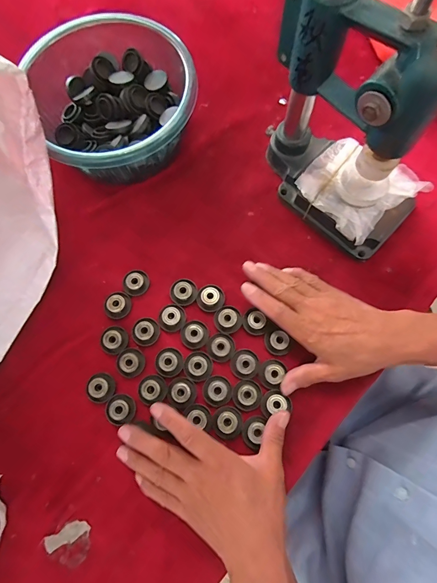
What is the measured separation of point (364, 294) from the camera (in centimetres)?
39.8

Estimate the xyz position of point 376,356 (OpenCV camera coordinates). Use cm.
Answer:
(16.0, 6.5, 32.4)

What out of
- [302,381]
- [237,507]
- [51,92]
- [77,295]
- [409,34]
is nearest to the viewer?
[409,34]

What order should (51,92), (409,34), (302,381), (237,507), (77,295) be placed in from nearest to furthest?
(409,34) < (237,507) < (302,381) < (77,295) < (51,92)

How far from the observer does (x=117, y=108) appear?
416 mm

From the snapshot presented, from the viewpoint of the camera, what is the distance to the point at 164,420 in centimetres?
33.4

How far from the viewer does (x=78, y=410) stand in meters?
0.366

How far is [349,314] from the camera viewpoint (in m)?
0.345

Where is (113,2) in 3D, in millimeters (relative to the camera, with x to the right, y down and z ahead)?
(-169, -462, 516)

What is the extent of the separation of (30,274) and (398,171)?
470mm

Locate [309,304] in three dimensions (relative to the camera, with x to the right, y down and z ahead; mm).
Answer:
(100, 15, 355)

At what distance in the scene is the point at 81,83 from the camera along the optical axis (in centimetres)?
44.1

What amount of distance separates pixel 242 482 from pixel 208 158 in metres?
0.387

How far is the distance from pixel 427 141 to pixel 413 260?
17.2 cm

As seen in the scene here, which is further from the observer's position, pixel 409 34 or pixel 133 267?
pixel 133 267

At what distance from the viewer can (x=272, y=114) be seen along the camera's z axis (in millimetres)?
468

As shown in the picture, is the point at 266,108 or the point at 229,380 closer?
the point at 229,380

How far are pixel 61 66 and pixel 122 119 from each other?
0.377ft

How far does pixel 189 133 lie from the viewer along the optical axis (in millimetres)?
451

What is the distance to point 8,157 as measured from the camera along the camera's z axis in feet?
1.312

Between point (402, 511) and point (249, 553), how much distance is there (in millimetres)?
146

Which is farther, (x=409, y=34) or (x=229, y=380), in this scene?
(x=229, y=380)

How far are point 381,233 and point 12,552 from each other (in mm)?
525
